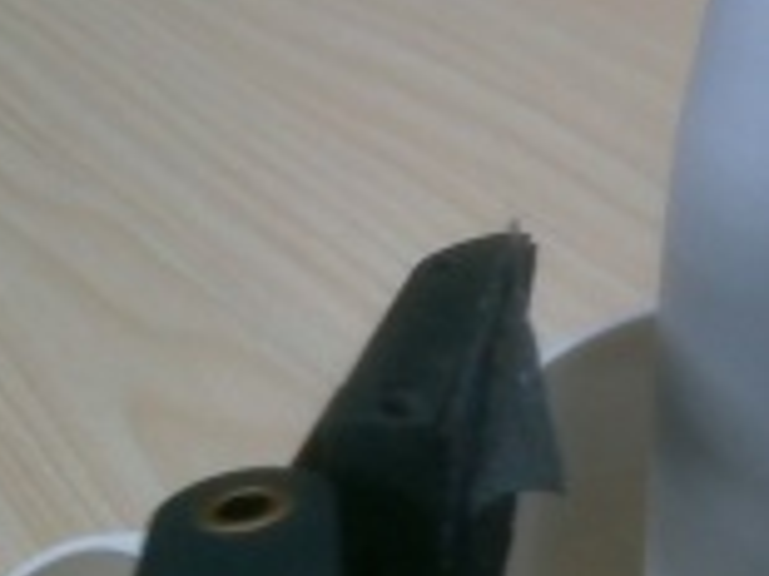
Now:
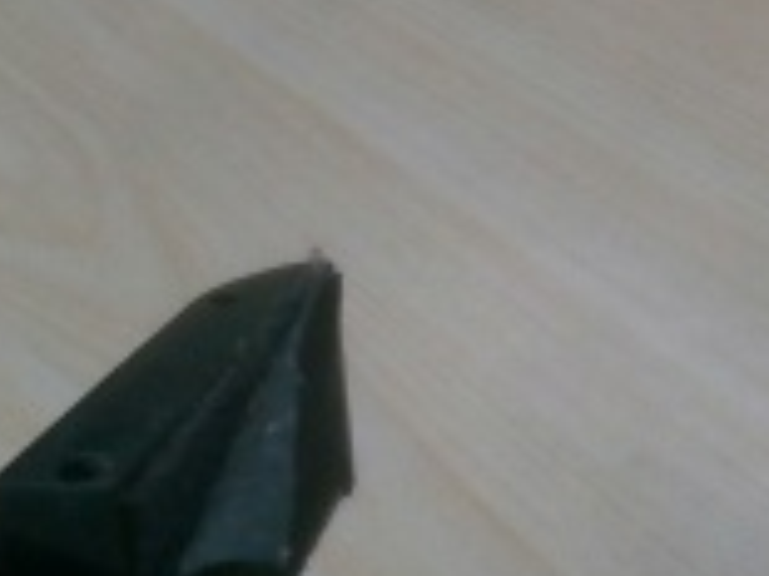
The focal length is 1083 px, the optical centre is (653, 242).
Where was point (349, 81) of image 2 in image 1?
out of view
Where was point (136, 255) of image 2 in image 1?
out of view
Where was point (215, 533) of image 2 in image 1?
on the gripper
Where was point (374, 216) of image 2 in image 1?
out of view
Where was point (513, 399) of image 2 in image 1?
out of view
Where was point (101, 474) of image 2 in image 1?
on the gripper
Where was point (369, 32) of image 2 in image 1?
out of view
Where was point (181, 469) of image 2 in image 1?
on the gripper
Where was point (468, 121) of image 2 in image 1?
out of view
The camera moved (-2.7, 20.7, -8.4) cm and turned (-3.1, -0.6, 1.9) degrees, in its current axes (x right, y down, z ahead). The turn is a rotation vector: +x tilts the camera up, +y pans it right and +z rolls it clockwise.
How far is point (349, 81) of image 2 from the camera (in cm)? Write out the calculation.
In image 1: out of view, so can't triangulate
Depth ≈ 21.7 cm
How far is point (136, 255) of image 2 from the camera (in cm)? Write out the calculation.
In image 1: out of view, so can't triangulate
Depth ≈ 19.6 cm
